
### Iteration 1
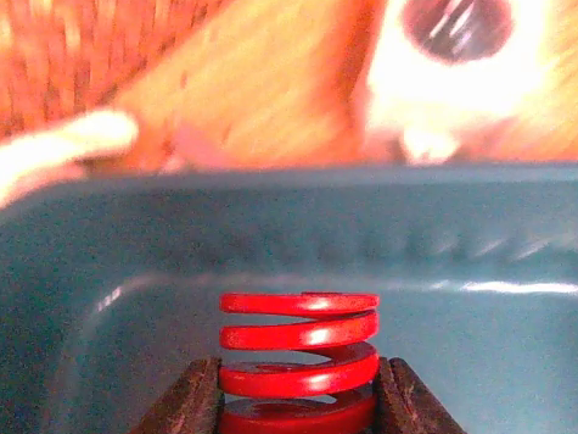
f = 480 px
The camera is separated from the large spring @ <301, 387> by 7 cm.

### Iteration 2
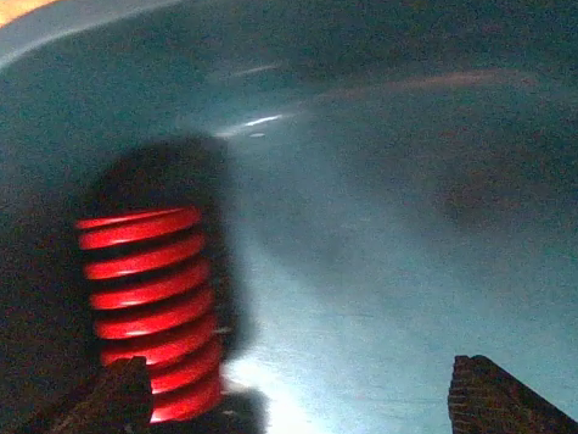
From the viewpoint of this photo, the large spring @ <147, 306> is 11 cm away.
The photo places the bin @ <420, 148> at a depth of 12 cm.
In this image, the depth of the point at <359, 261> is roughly 13 cm.
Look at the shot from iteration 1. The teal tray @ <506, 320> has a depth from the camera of 16 cm.
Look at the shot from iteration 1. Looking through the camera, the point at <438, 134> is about 18 cm away.

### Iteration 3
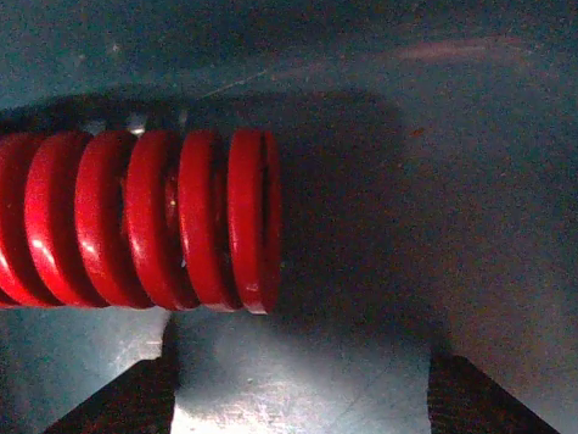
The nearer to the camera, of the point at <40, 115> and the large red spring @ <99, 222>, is the large red spring @ <99, 222>.

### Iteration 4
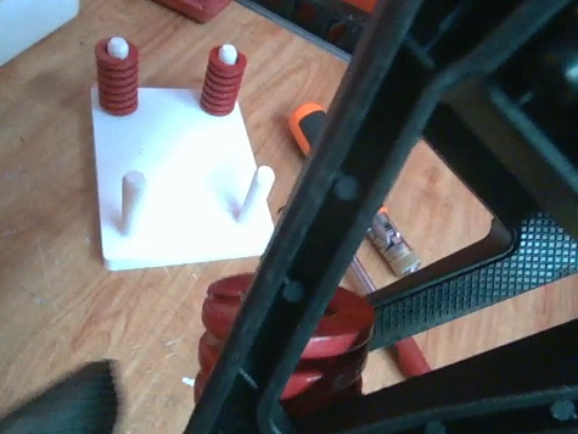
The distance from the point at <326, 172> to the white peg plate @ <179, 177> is 32 cm.
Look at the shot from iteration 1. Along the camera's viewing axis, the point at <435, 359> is 16 cm out.

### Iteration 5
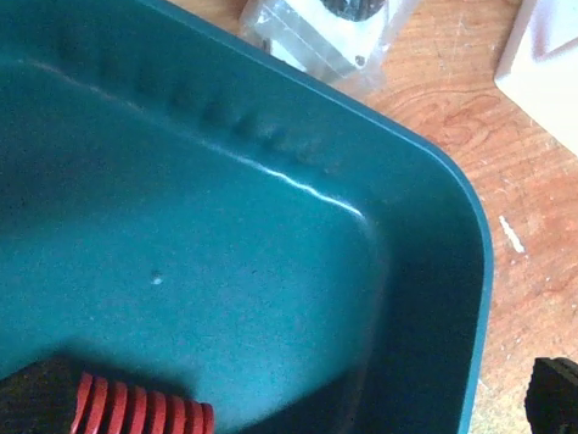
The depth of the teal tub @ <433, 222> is 21 cm.
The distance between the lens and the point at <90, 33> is 18 cm.
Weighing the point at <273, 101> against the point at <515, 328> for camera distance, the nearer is the point at <273, 101>.

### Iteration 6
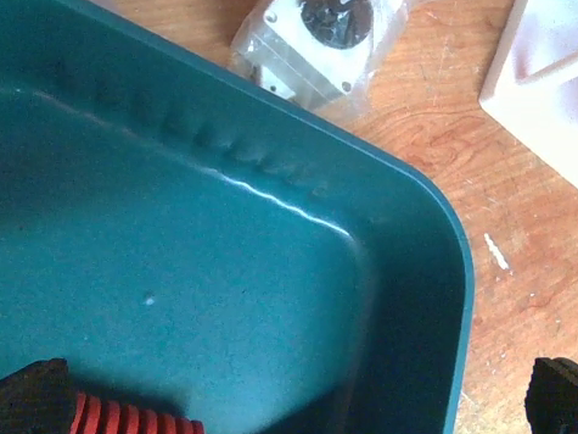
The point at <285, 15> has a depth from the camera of 22 cm.
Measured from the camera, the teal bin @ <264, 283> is 23 cm away.
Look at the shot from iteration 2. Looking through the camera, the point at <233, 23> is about 8 cm away.
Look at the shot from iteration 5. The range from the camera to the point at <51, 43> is 19 cm.
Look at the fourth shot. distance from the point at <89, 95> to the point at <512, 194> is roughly 38 cm
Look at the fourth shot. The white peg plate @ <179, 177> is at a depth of 36 cm.
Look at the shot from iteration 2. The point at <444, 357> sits 13 cm from the camera.
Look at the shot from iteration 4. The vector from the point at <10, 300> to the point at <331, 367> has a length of 28 cm.
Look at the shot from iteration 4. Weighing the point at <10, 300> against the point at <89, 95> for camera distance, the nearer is the point at <10, 300>.
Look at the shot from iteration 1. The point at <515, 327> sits 16 cm from the camera.
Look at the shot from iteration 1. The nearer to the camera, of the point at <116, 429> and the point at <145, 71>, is the point at <116, 429>.
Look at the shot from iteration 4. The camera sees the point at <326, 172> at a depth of 5 cm.
